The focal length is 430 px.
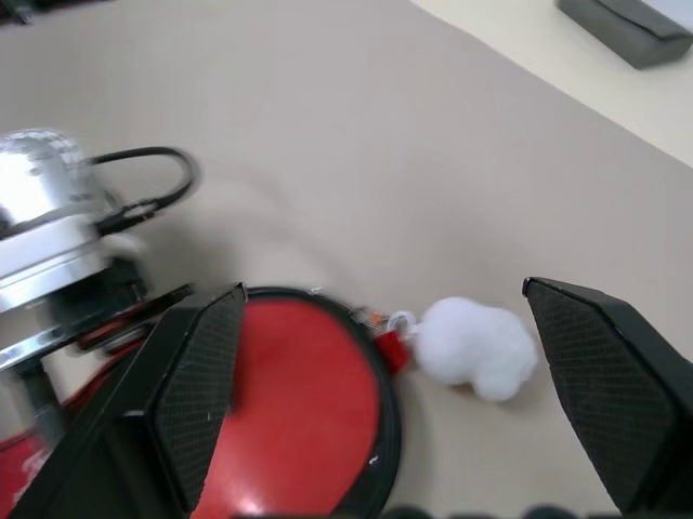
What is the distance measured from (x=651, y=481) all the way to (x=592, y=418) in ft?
0.045

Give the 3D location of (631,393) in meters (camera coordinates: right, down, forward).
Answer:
(0.046, 0.021, 0.066)

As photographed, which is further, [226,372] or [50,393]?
[50,393]

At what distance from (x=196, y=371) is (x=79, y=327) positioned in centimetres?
14.8

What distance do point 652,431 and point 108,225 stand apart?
0.211 metres

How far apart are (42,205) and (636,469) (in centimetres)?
24.7

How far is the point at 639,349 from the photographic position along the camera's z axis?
0.066 metres

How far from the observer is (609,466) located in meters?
0.072

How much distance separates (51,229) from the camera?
0.546 ft

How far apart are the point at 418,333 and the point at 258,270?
124 mm

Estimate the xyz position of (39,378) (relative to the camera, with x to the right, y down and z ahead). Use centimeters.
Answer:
(-13.4, 5.3, 18.8)

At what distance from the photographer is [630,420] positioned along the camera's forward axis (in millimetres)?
67

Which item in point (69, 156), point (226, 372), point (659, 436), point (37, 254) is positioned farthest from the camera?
point (69, 156)

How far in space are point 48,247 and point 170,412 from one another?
0.441 feet

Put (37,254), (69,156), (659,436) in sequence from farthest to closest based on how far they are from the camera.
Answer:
(69,156)
(37,254)
(659,436)

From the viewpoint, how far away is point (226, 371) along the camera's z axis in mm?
88

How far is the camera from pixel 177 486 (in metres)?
0.065

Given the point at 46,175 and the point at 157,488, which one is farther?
the point at 46,175

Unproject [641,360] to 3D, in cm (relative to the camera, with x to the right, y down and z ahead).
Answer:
(4.6, 1.6, 6.5)

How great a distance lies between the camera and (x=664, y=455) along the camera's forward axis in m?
0.061

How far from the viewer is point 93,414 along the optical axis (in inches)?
2.30

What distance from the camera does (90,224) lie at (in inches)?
7.18

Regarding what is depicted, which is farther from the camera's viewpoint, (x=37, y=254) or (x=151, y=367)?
(x=37, y=254)
